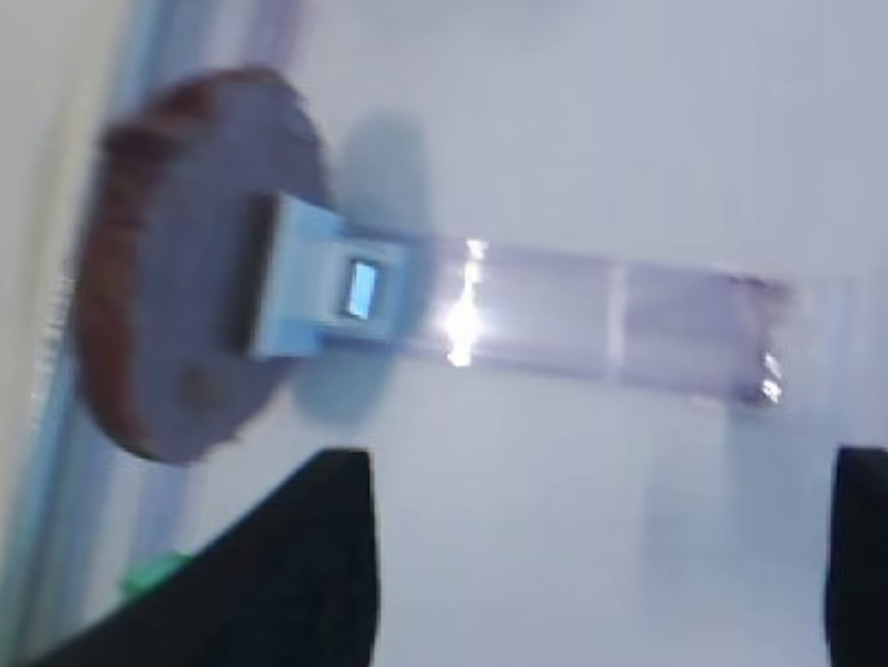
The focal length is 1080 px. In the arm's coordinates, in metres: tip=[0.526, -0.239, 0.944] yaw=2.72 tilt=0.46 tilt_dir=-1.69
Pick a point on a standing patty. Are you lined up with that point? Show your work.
Standing patty: at (189, 293)
Spot straight below the gripper: (687, 432)
Error right in the picture ≈ -0.096 m
Error up in the picture ≈ 0.031 m
Picture right, in the arm's axes = (cos(yaw), sin(yaw)) = (cos(2.72), sin(2.72)) = (-0.912, 0.409)
Picture up, in the arm's axes = (-sin(yaw), cos(yaw)) = (-0.409, -0.912)
Move = error right * picture right + error up * picture up = -0.096 * (-0.912, 0.409) + 0.031 * (-0.409, -0.912) = (0.075, -0.068) m
New position = tip + move = (0.526, -0.239) + (0.075, -0.068) = (0.601, -0.307) m
Length of the move = sqrt(0.075^2 + (-0.068)^2) = 0.101 m
Lined up (within 0.02 m)? 0.101 >= 0.02, so no
